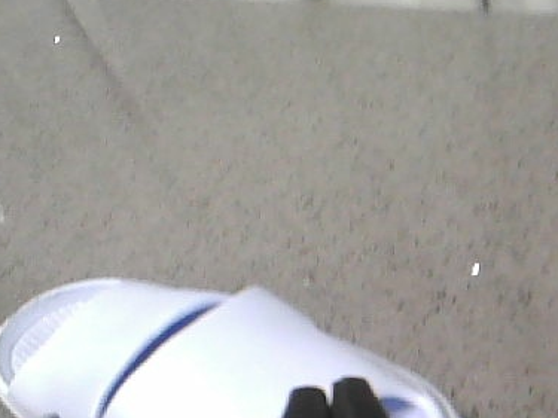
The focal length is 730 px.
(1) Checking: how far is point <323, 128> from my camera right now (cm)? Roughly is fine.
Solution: 52 centimeters
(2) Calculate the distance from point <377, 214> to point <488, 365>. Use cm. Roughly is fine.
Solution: 13 centimeters
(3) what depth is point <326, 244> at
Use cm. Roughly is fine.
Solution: 43 centimeters
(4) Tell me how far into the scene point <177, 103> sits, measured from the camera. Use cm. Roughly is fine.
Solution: 62 centimeters
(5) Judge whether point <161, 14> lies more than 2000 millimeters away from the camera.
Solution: no
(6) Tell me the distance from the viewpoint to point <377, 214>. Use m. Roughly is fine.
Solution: 0.43 meters
